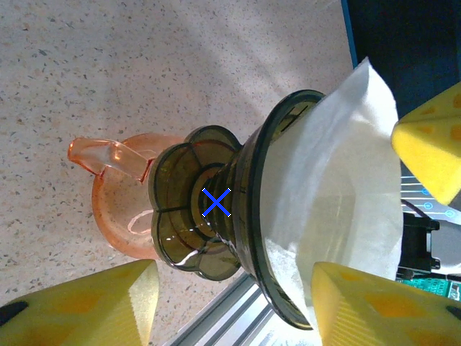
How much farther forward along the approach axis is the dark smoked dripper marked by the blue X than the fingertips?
Still 50mm.
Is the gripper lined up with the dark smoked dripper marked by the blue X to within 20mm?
yes
